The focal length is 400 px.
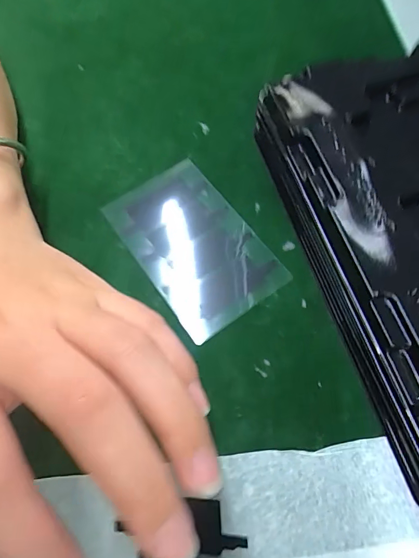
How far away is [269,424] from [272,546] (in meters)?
0.047

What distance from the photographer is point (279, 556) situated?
6.39 inches

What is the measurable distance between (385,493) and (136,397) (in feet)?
0.419

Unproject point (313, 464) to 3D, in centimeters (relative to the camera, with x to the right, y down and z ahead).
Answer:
(4.5, 8.0, 17.5)

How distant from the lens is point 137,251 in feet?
0.713

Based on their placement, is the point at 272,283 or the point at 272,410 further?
the point at 272,283

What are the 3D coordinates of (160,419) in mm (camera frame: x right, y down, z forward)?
(-13, 38, 108)

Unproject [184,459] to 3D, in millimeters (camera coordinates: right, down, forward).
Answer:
(-7, 49, 110)

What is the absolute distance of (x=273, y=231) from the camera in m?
0.223

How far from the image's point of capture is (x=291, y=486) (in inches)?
6.79

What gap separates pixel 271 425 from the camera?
182 millimetres

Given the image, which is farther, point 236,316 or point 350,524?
point 236,316

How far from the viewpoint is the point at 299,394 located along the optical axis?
0.188 metres

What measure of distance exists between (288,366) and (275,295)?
37 millimetres

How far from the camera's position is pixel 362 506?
169 millimetres

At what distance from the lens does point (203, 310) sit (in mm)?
203

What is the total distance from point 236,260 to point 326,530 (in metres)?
0.128

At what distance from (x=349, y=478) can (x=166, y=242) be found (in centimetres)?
14.3

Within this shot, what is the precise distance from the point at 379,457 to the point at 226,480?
0.220ft

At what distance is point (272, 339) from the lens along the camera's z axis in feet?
0.650

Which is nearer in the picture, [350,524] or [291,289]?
[350,524]
